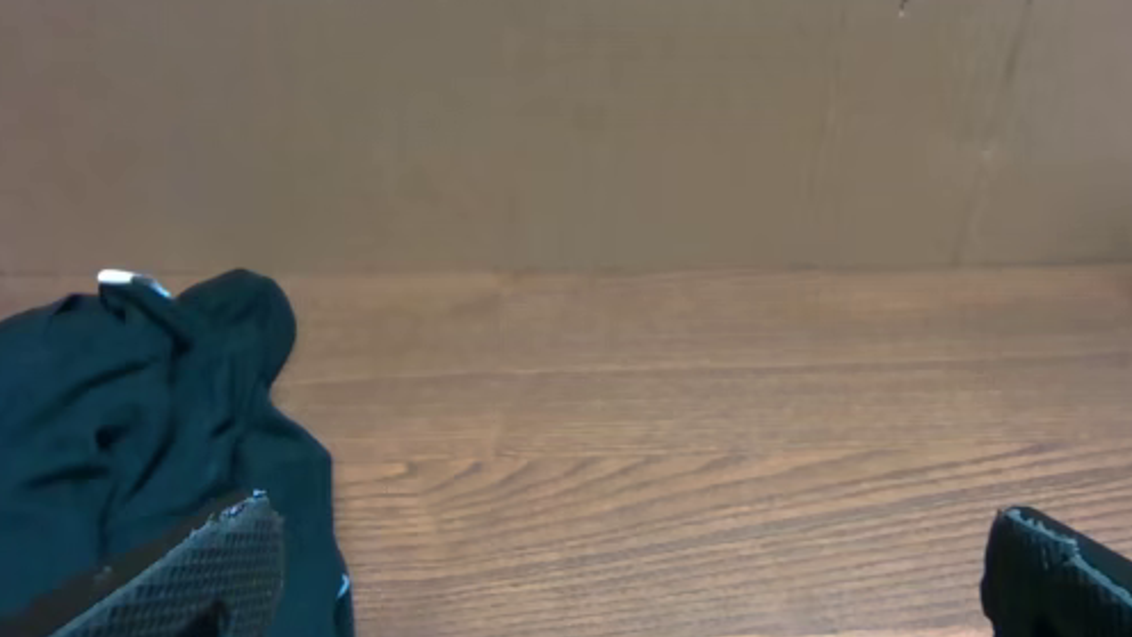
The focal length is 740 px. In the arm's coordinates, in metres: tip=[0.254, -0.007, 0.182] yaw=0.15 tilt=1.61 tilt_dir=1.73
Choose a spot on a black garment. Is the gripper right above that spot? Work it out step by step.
Black garment: at (96, 418)
Where the gripper would land: below the image
Gap right in the image: about -0.253 m
Gap up in the image: about 0.215 m
Image right, in the arm's axes = (cos(yaw), sin(yaw)) = (cos(0.15), sin(0.15)) = (0.989, 0.149)
Image up, in the arm's axes = (-sin(yaw), cos(yaw)) = (-0.149, 0.989)
Move = gap right * image right + gap up * image up = -0.253 * (0.989, 0.149) + 0.215 * (-0.149, 0.989) = (-0.282, 0.175) m
New position = tip + move = (0.254, -0.007) + (-0.282, 0.175) = (-0.028, 0.168) m
Distance to move = sqrt((-0.282)^2 + 0.175^2) = 0.332 m
Lined up (within 0.02 m)? 0.332 >= 0.02, so no
